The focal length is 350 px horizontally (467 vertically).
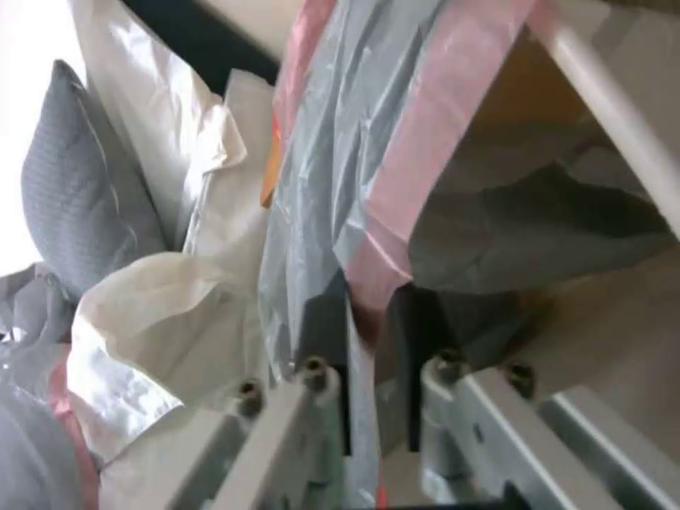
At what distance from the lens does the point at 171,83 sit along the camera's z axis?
65.0 centimetres

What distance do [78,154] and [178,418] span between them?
0.394 m

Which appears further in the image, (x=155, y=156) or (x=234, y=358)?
(x=155, y=156)

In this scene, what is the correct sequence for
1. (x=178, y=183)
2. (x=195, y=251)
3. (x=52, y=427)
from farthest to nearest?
1. (x=178, y=183)
2. (x=195, y=251)
3. (x=52, y=427)

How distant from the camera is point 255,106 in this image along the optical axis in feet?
2.296

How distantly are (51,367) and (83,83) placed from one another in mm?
402

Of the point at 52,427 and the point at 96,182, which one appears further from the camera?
the point at 96,182

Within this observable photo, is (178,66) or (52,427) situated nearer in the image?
(52,427)

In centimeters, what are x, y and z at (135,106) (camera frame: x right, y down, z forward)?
(-38.5, -21.2, 64.1)

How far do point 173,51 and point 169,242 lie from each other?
0.935 feet

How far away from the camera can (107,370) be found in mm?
377

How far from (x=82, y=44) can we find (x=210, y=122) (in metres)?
0.234

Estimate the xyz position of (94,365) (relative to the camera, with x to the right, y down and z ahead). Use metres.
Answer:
(-0.271, 0.089, 0.374)

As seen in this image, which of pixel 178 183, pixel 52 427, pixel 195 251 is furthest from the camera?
pixel 178 183

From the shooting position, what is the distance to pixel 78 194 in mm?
569

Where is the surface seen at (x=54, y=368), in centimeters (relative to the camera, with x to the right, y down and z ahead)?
(-34.8, 10.2, 41.2)

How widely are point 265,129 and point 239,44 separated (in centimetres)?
17.2

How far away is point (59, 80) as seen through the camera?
0.573 m

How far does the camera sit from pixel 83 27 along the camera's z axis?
59.8 cm

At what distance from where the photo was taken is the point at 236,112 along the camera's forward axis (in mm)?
667

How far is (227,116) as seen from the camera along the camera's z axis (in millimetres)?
630

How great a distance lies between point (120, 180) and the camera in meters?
0.613

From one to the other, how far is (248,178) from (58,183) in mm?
313
